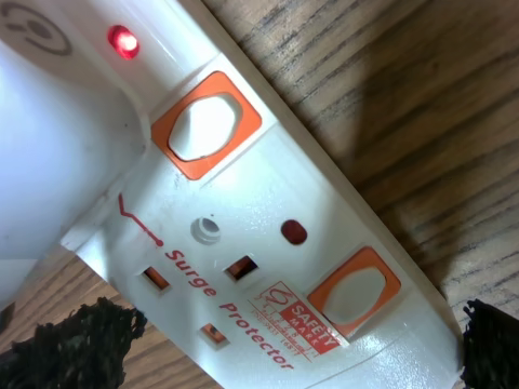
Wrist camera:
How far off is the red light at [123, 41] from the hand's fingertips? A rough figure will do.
Approximately 8 centimetres.
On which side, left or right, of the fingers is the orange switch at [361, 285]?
Right, that's it.
